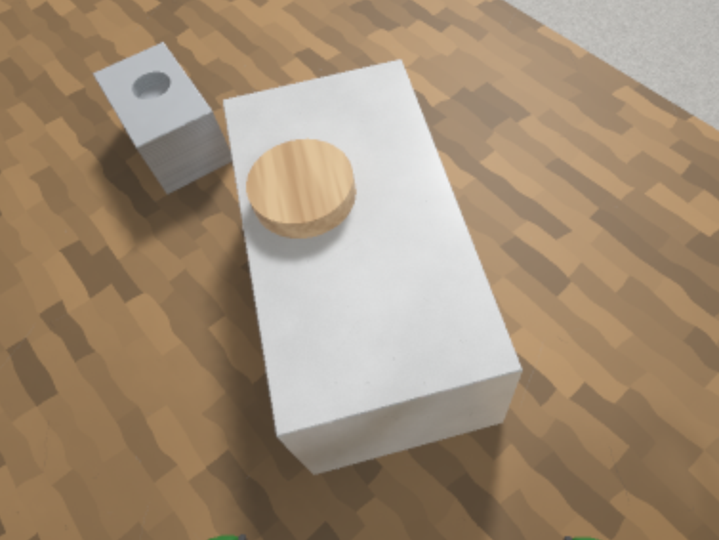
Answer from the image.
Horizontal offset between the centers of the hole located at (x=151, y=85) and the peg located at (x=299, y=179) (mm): 158
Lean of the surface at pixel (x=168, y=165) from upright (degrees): 0
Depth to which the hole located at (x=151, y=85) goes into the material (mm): 9
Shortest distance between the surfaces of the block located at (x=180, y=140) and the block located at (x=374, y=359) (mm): 32
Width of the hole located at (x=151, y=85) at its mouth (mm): 24
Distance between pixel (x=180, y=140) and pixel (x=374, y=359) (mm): 205
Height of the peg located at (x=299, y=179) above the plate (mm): 11
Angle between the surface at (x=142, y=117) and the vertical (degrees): 90
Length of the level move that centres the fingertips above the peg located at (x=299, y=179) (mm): 163
